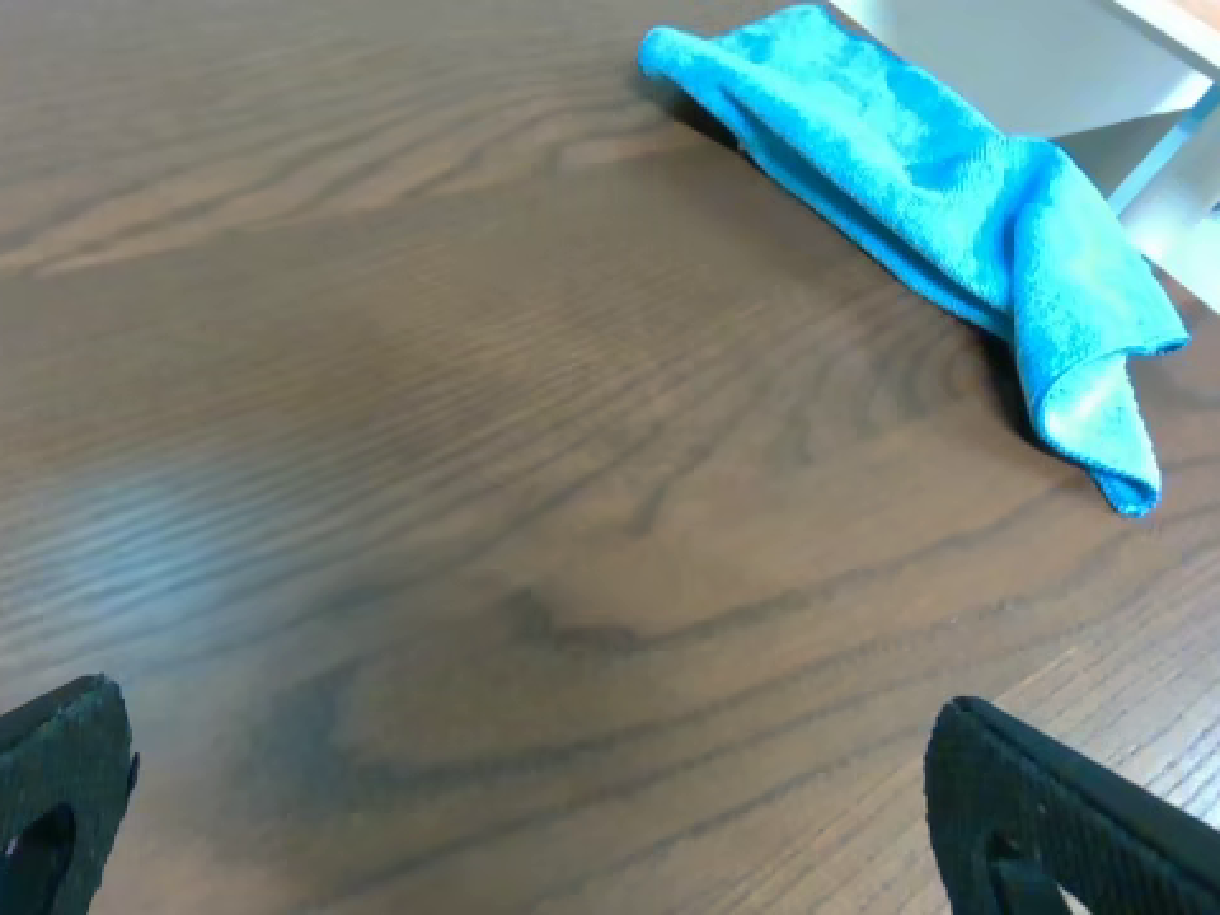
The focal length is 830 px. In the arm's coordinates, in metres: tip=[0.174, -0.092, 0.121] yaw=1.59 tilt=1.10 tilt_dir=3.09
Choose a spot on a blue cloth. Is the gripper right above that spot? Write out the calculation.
Blue cloth: at (969, 204)
Where the gripper would land: below the image
Error right in the image ≈ 0.215 m
Error up in the image ≈ 0.286 m
Image right, in the arm's axes = (cos(yaw), sin(yaw)) = (cos(1.59), sin(1.59)) = (-0.019, 1.000)
Image up, in the arm's axes = (-sin(yaw), cos(yaw)) = (-1.000, -0.019)
Move = error right × image right + error up × image up = 0.215 × (-0.019, 1.000) + 0.286 × (-1.000, -0.019) = (-0.290, 0.210) m
Goal = tip + move = (0.174, -0.092) + (-0.290, 0.210) = (-0.116, 0.118) m
Distance to move = √((-0.290)² + 0.210²) = 0.358 m
Lined up (within 0.02 m)? 0.358 ≥ 0.02, so no
